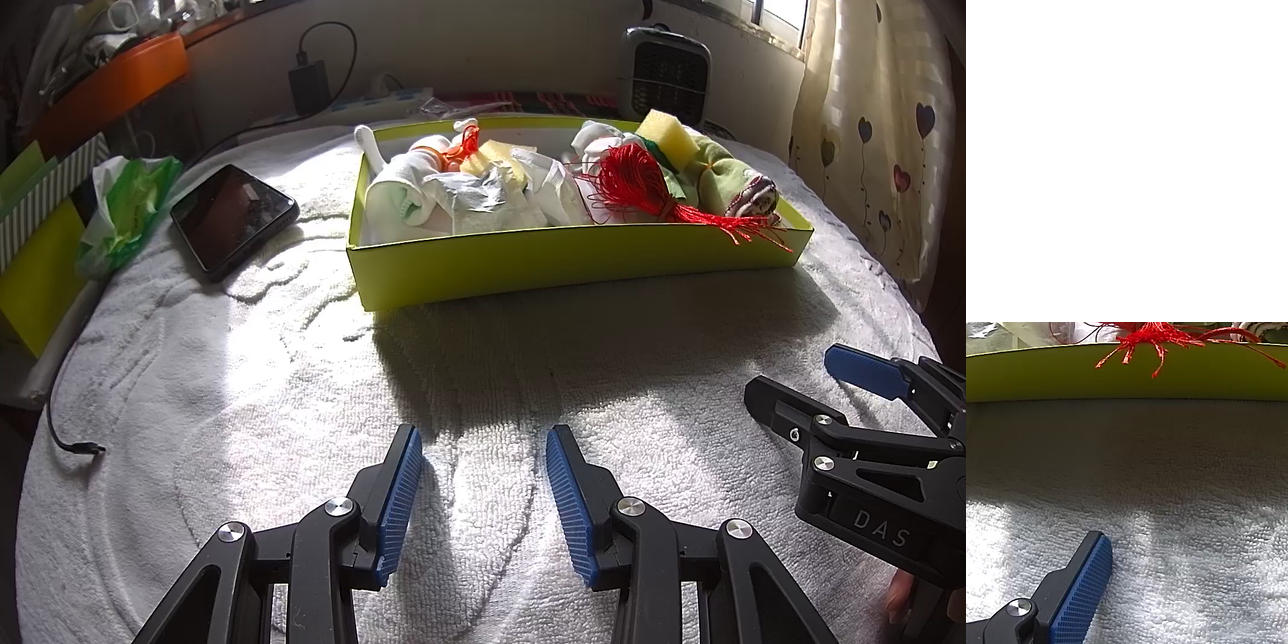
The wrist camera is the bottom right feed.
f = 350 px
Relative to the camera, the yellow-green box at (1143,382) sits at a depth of 14.9 cm.
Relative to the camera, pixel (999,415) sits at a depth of 18.0 cm.
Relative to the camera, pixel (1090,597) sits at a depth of 10.1 cm.
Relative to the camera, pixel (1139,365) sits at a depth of 14.1 cm.
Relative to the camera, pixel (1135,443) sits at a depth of 15.0 cm.
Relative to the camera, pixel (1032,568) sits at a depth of 13.0 cm.
